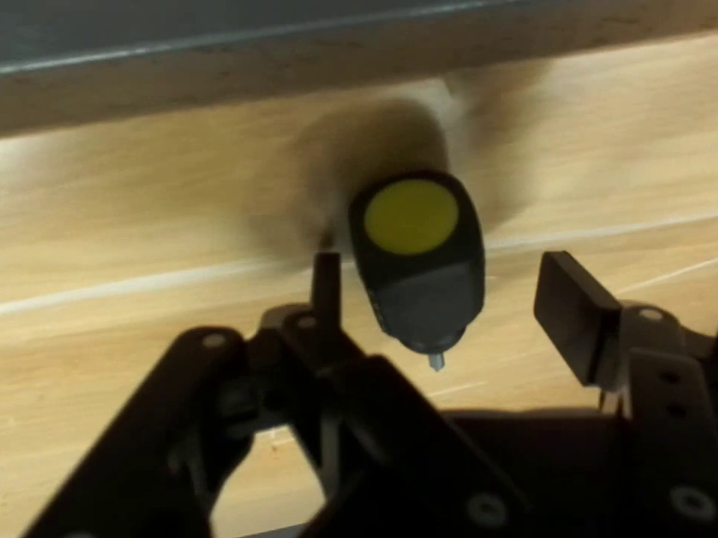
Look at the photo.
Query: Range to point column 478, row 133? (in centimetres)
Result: about 13.8 cm
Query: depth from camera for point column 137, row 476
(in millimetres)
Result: about 80 mm
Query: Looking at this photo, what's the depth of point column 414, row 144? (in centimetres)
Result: about 13.7 cm
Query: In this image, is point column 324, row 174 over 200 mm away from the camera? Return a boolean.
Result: false
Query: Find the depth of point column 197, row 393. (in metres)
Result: about 0.099 m
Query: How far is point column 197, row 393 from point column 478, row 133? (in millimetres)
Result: about 91 mm
